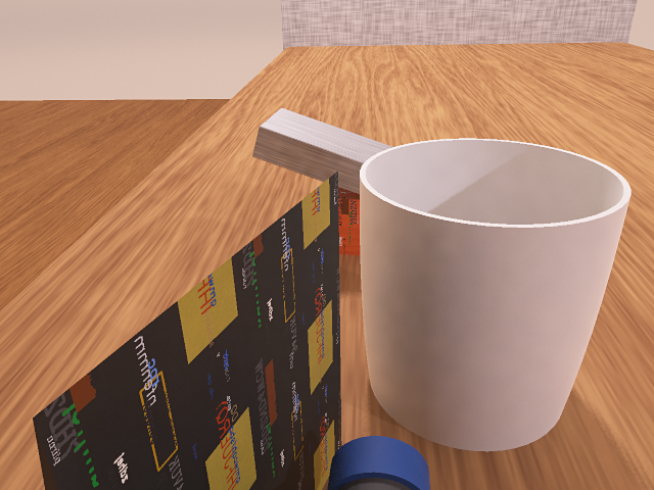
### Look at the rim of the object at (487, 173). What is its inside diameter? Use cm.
~9.4 centimetres

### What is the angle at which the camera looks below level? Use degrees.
~27°

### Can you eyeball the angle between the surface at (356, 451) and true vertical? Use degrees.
~63°

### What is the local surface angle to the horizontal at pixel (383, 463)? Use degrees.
~4°

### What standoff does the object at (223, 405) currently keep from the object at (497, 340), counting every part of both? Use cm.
~2.3 centimetres

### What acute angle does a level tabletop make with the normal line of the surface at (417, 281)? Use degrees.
~1°

